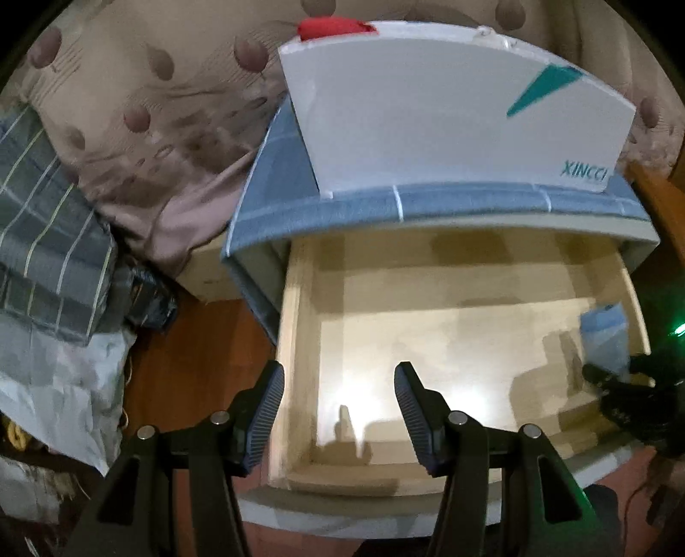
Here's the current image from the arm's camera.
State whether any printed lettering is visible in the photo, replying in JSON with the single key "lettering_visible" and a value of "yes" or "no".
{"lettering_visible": "yes"}
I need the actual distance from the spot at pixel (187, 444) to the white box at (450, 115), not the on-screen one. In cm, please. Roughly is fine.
20cm
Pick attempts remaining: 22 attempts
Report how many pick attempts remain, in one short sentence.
There are 22 attempts remaining.
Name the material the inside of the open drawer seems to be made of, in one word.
Wood
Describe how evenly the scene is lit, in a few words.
Unevenly lit, with glare and shadows
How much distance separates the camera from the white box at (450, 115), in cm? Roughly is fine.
12cm
